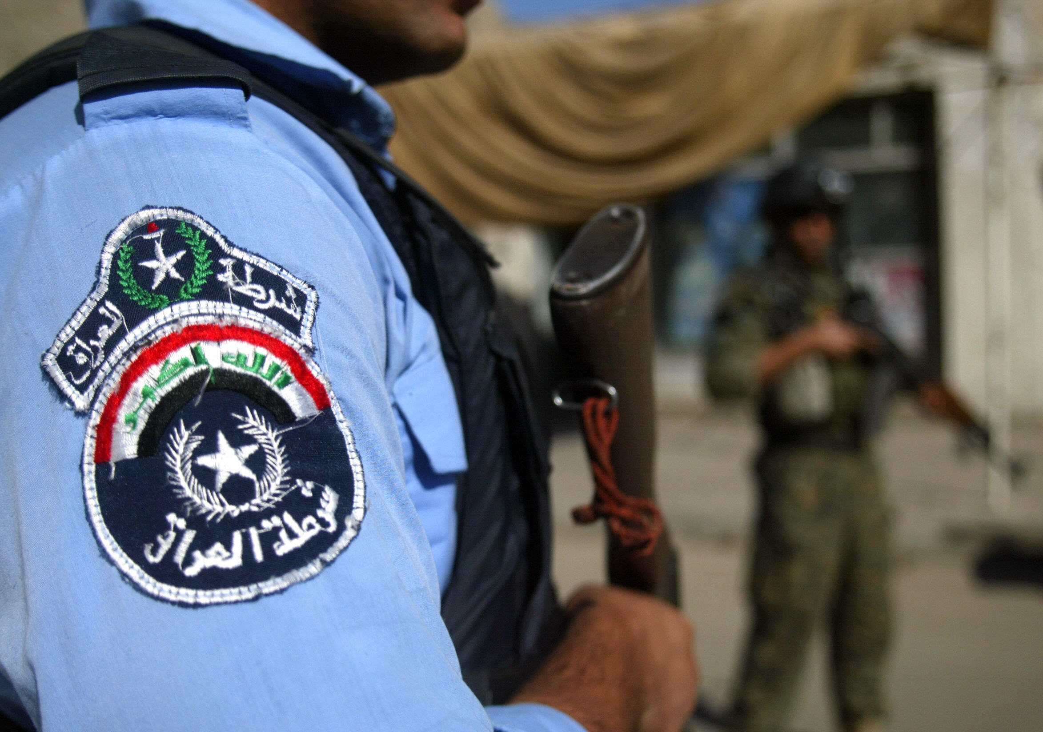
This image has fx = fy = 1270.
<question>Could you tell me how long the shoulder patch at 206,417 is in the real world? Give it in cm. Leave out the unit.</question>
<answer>13.5</answer>
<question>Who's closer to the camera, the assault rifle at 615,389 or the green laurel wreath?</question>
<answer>green laurel wreath</answer>
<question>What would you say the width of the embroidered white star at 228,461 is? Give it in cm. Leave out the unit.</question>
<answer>2.0</answer>
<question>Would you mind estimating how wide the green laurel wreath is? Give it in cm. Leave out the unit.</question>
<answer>3.1</answer>
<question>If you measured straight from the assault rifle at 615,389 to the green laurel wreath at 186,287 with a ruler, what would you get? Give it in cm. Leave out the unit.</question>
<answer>26.9</answer>
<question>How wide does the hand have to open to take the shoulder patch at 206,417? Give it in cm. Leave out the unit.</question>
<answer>8.5</answer>
